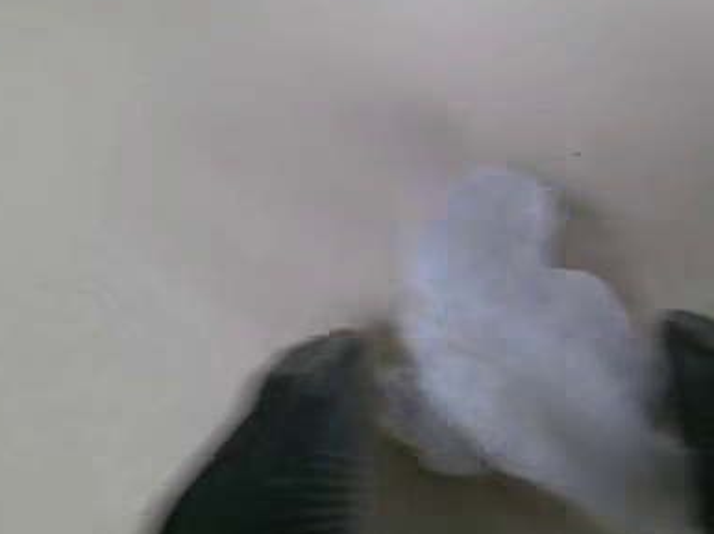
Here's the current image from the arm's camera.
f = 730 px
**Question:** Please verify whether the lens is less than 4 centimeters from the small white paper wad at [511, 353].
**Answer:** no

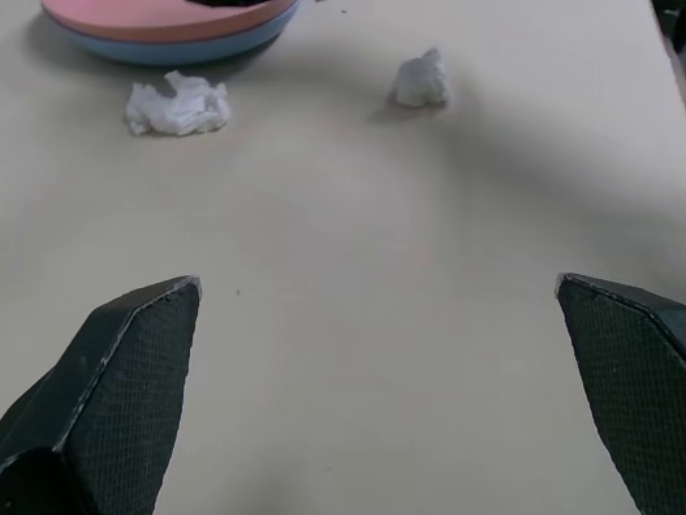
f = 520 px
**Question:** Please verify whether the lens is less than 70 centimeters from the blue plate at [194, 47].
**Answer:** yes

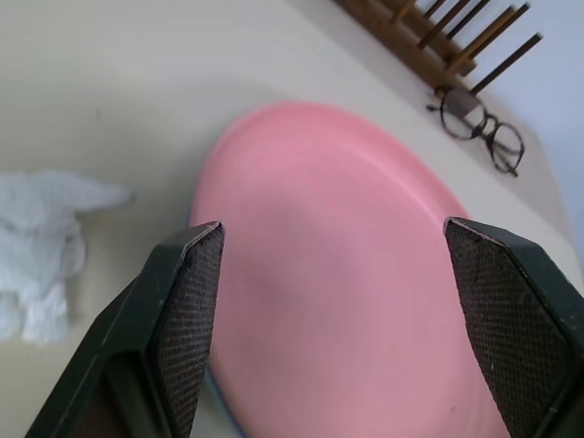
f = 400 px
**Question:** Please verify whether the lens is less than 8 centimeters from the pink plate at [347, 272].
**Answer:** no

